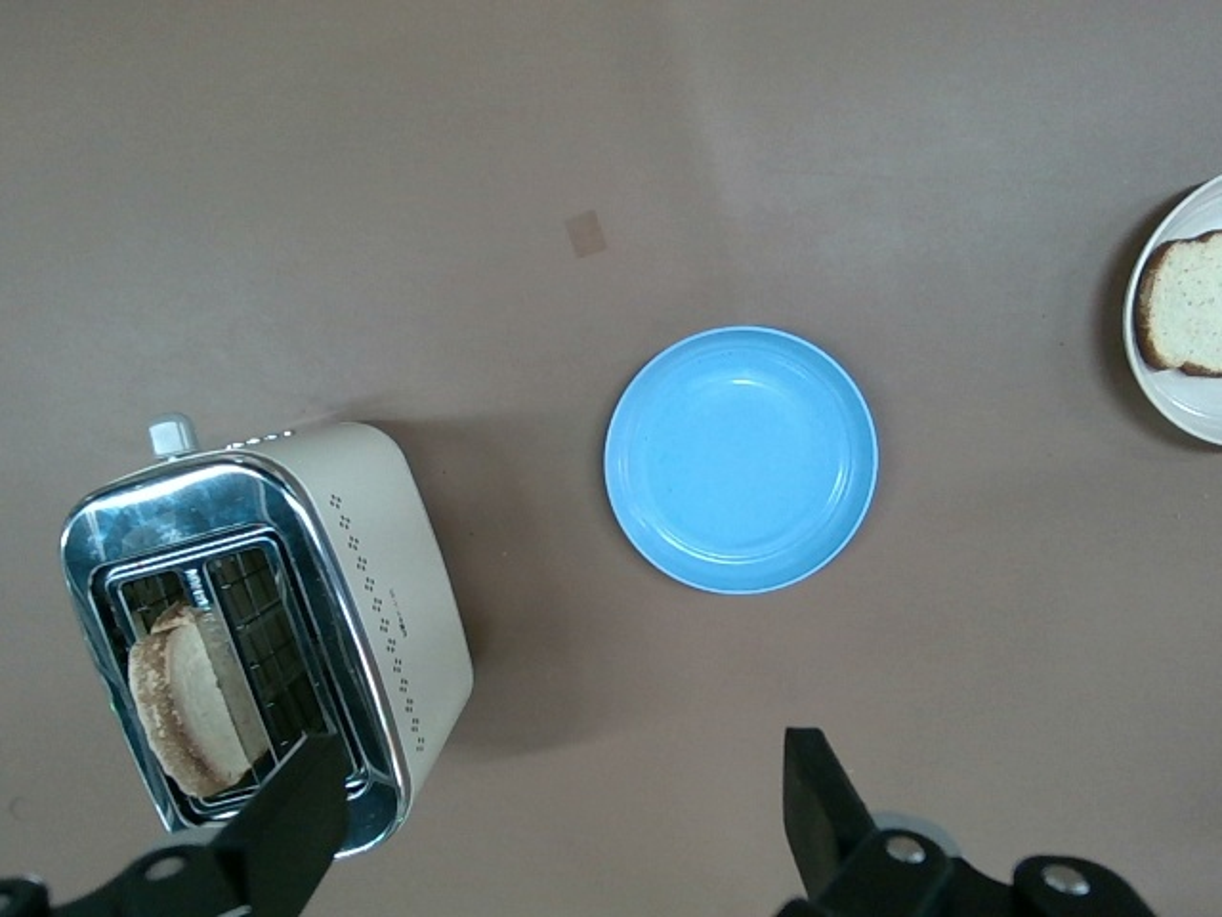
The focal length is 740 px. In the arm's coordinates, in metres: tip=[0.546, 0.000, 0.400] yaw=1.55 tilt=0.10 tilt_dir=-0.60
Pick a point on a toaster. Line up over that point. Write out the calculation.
Toaster: pixel (365, 575)
Going straight down, the gripper lands at: (632, 457)
Error right in the picture ≈ -0.154 m
Error up in the picture ≈ -0.046 m
Picture right, in the arm's axes = (cos(yaw), sin(yaw)) = (cos(1.55), sin(1.55)) = (0.021, 1.000)
Picture up, in the arm's axes = (-sin(yaw), cos(yaw)) = (-1.000, 0.021)
Move = error right × picture right + error up × picture up = -0.154 × (0.021, 1.000) + (-0.046) × (-1.000, 0.021) = (0.043, -0.155) m
New position = tip + move = (0.546, 0.000) + (0.043, -0.155) = (0.589, -0.155) m
Distance to move = √(0.043² + (-0.155)²) = 0.161 m
Lined up to begin with (within 0.02 m)? 0.161 ≥ 0.02, so no
